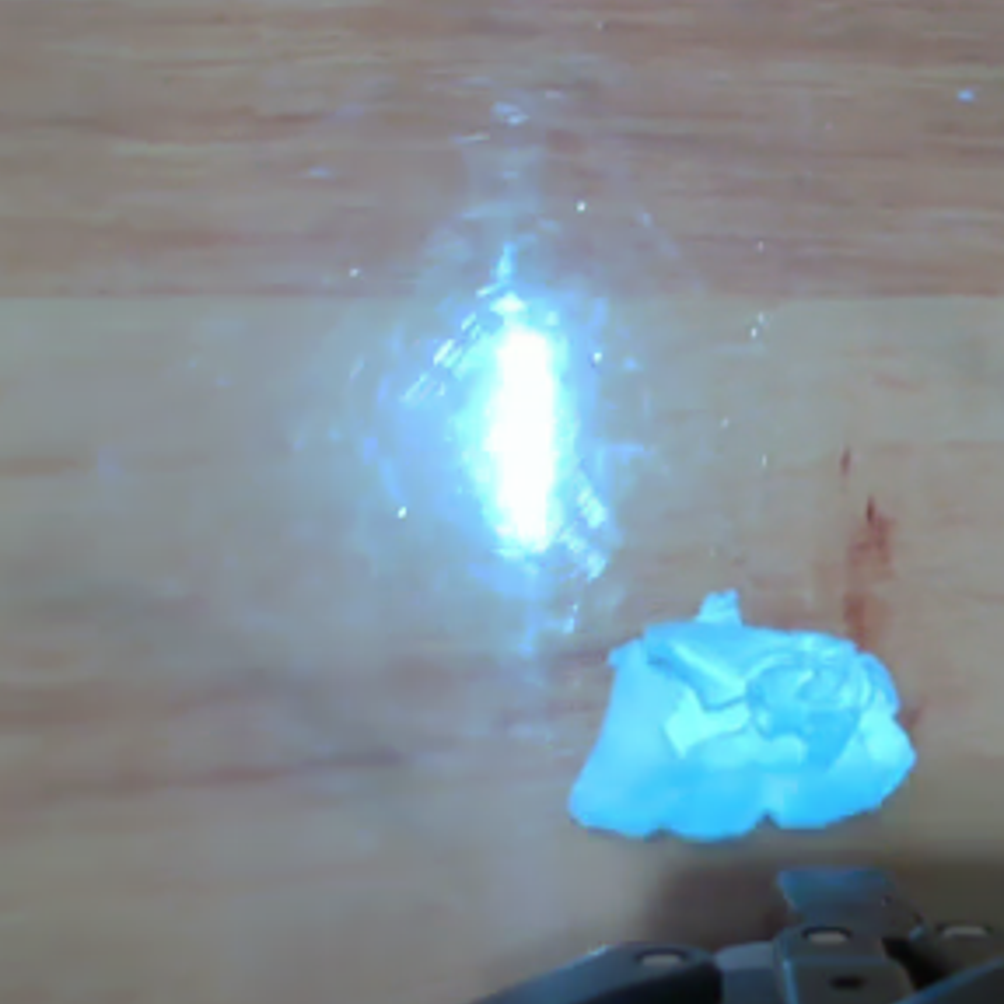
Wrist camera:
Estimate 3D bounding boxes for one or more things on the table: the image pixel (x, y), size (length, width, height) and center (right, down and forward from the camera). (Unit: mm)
1. crumpled light blue paper: [718, 725], [57, 47, 20], [47, 45, 293] mm

